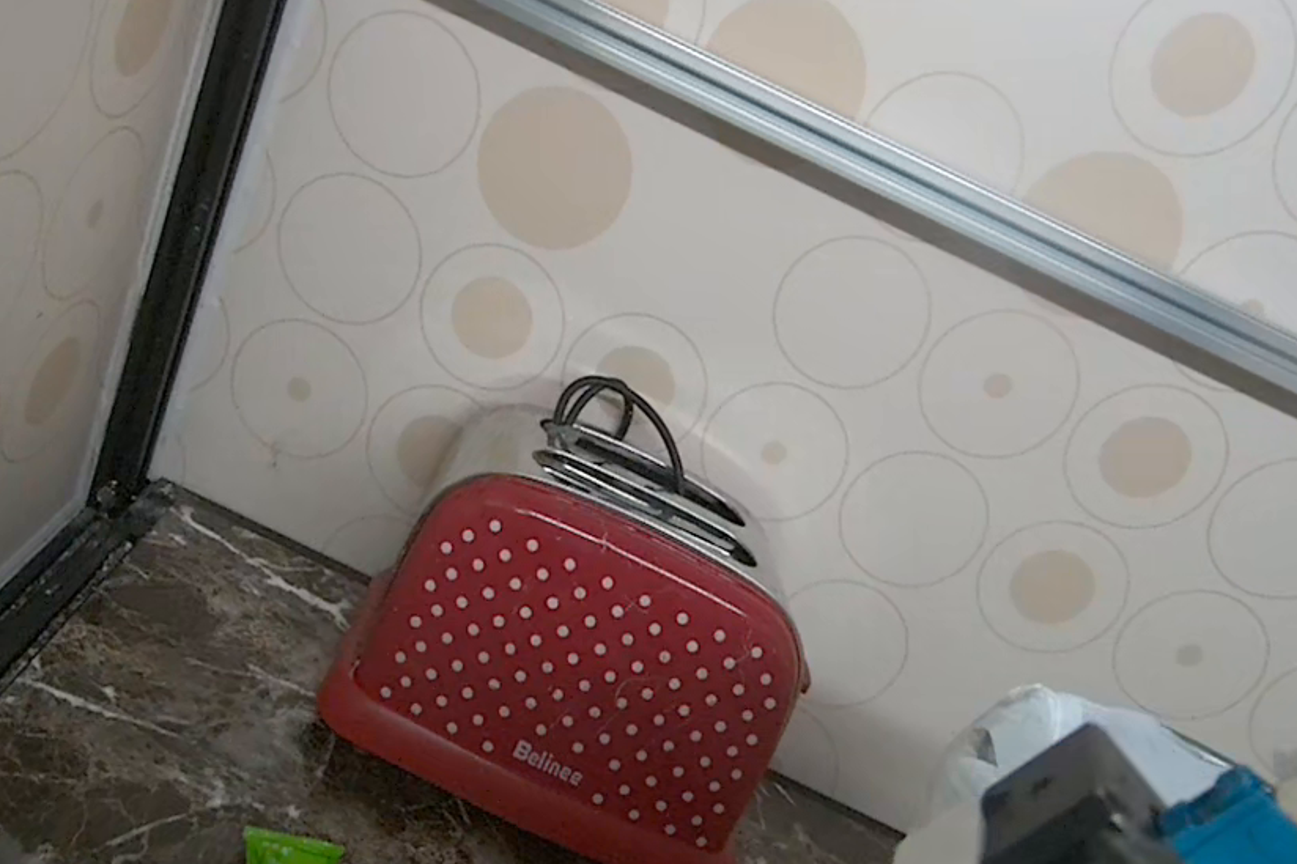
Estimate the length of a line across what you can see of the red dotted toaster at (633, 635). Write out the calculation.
Actual size ≈ 24.1 cm
Edge pixels: (415, 527), (789, 712)
Size in the image = √((789 - 415)² + (712 - 527)²) = 417 px
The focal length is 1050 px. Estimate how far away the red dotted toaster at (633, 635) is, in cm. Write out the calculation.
Depth = focal length · actual size / size in the image = 1050 · 24.1 / 417 = 60.7 cm
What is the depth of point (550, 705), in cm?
62.1
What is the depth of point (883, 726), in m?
0.822
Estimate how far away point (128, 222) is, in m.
0.683
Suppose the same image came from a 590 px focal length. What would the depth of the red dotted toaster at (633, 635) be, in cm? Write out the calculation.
Depth = focal length · actual size / size in the image = 590 · 24.1 / 417 = 34.1 cm
